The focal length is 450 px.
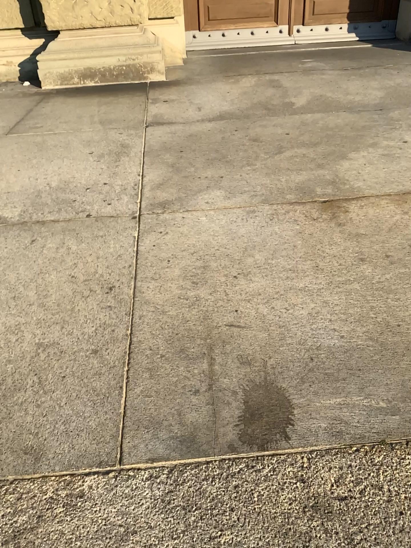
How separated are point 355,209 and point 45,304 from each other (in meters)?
1.51

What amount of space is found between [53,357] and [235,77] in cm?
409

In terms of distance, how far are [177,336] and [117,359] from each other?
0.71 feet

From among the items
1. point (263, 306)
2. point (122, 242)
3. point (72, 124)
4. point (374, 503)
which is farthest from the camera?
point (72, 124)

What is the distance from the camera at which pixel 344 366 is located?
1.42 metres

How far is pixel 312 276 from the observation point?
1.82 meters

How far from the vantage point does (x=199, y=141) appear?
10.3 feet

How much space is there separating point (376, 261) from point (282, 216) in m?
0.54

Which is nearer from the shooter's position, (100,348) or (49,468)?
(49,468)

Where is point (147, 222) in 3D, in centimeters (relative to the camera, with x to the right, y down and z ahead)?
(-28, -22, 224)

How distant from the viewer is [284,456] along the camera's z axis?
1.17m

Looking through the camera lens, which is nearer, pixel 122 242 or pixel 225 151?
pixel 122 242

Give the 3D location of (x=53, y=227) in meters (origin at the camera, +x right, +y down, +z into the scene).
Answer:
(-0.75, -0.20, 2.25)

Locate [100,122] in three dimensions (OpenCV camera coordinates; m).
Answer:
(-0.83, -1.16, 3.61)

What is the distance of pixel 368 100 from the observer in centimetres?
381

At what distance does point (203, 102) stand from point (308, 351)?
303cm

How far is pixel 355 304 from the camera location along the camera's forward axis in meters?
1.66

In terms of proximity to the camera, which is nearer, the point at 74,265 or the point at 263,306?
the point at 263,306

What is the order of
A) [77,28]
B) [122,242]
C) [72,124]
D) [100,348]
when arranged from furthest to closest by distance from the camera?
1. [77,28]
2. [72,124]
3. [122,242]
4. [100,348]

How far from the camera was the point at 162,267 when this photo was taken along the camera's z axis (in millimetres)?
1918

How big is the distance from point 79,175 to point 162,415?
1.86 m

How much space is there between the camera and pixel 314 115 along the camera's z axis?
3.52 metres

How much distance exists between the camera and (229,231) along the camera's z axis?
7.02 feet
